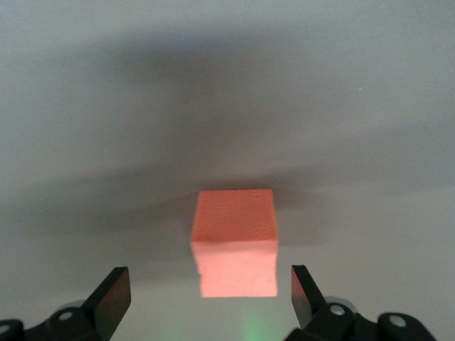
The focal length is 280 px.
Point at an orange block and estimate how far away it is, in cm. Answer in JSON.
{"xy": [234, 237], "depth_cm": 19.5}
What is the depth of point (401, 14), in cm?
17.3
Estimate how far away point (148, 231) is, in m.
0.277
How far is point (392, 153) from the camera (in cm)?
22.4
